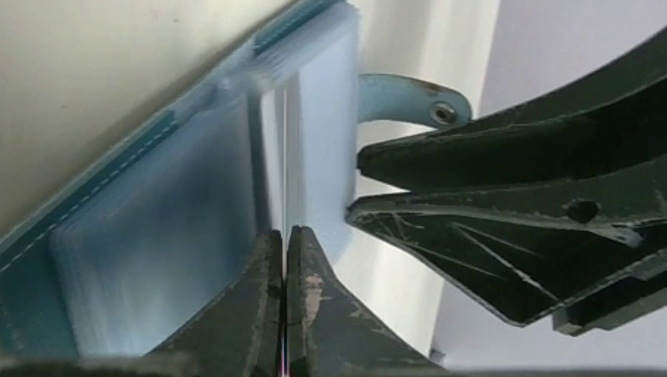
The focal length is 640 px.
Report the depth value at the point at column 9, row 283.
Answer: 10.9 cm
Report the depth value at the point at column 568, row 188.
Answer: 20.8 cm
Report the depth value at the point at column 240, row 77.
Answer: 16.4 cm
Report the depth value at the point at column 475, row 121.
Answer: 23.9 cm
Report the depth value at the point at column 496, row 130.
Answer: 23.5 cm
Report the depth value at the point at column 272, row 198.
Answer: 18.3 cm
